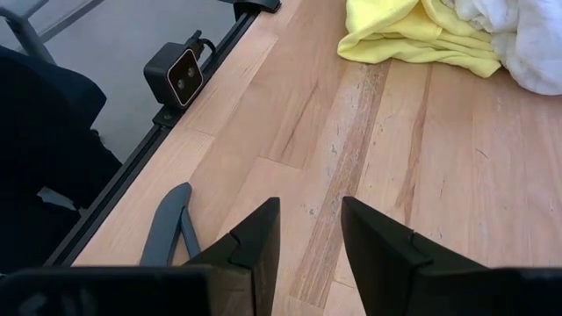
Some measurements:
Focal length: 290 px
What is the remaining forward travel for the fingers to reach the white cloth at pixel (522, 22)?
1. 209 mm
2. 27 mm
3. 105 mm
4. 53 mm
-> 1. 209 mm
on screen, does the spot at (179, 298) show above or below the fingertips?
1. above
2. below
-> 2. below
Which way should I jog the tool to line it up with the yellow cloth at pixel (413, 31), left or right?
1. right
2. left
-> 1. right
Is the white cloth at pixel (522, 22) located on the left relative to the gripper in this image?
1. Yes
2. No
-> 2. No
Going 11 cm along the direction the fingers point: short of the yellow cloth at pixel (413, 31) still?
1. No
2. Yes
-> 2. Yes
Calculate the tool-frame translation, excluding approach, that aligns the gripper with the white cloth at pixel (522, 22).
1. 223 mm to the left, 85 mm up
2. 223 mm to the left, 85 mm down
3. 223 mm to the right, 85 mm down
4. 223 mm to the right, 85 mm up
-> 4. 223 mm to the right, 85 mm up
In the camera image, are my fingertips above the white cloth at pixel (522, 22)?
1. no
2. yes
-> 1. no
